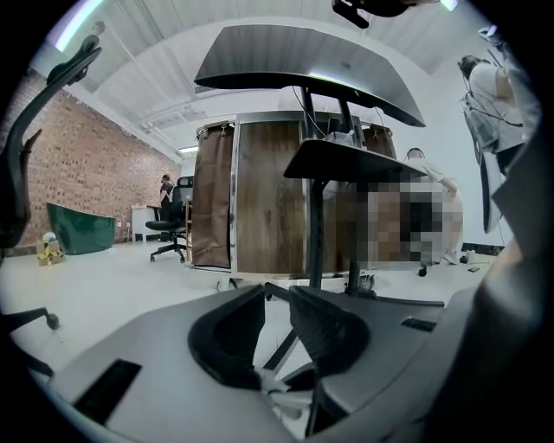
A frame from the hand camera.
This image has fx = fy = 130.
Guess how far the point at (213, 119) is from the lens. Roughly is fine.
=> Looks like 97 in.
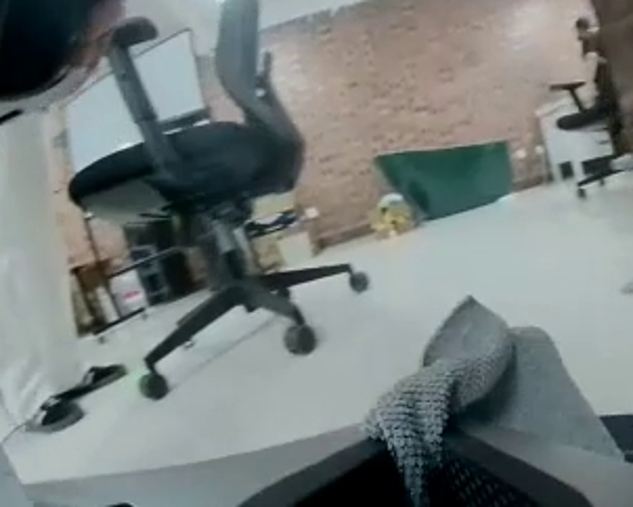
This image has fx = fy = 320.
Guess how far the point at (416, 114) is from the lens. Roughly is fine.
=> Looks like 129 in.
